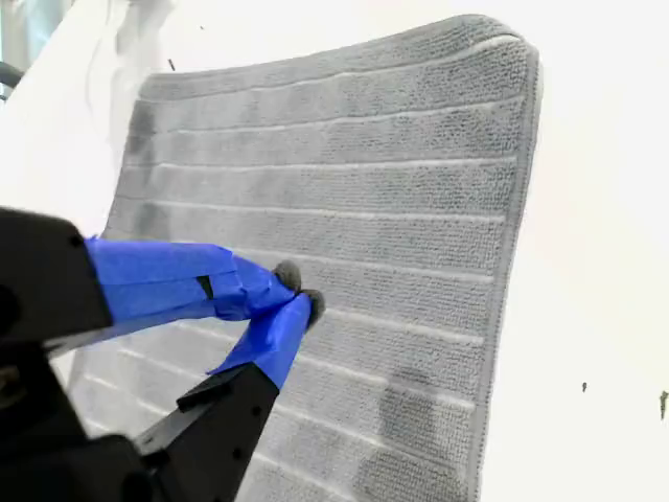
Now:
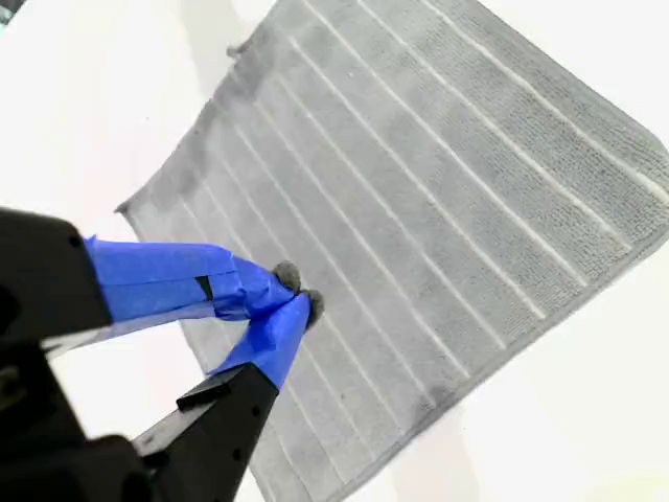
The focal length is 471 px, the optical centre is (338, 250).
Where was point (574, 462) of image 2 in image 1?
out of view
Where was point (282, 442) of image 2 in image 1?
out of view
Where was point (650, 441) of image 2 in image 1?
out of view
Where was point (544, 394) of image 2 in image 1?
out of view
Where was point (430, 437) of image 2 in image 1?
out of view
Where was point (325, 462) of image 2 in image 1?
out of view
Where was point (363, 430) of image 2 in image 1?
out of view
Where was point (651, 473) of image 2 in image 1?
out of view
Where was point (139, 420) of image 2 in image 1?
out of view
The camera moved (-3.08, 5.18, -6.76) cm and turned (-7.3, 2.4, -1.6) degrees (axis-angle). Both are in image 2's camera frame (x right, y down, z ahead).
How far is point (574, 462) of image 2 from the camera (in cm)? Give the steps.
Same point in image 1: out of view, so can't triangulate
Depth by eye ≈ 21.4 cm
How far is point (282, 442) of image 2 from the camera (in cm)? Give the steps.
Same point in image 1: out of view, so can't triangulate
Depth by eye ≈ 28.4 cm
